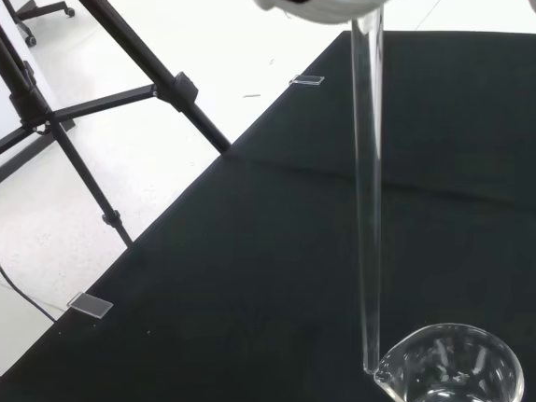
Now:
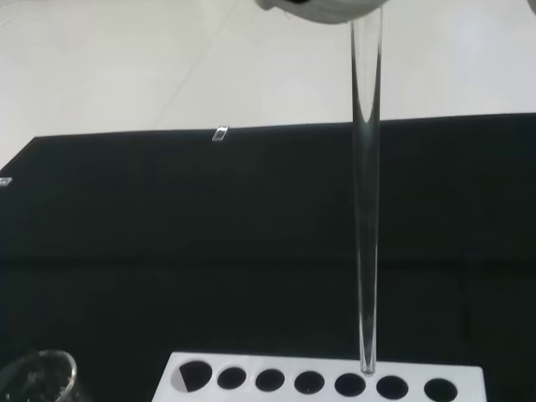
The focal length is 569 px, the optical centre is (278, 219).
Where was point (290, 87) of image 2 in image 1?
out of view
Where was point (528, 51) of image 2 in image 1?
out of view
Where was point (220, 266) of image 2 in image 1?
out of view
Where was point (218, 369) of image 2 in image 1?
out of view
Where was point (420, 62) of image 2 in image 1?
out of view
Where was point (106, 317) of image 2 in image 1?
[473, 273]
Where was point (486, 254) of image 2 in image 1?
out of view
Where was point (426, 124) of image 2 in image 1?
out of view
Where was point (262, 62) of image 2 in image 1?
out of view
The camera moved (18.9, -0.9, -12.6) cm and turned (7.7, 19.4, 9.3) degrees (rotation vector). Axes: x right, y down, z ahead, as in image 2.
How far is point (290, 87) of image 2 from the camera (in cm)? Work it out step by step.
In image 1: out of view, so can't triangulate
Depth by eye ≈ 262.7 cm
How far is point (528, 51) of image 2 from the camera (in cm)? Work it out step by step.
In image 1: out of view, so can't triangulate
Depth by eye ≈ 212.8 cm
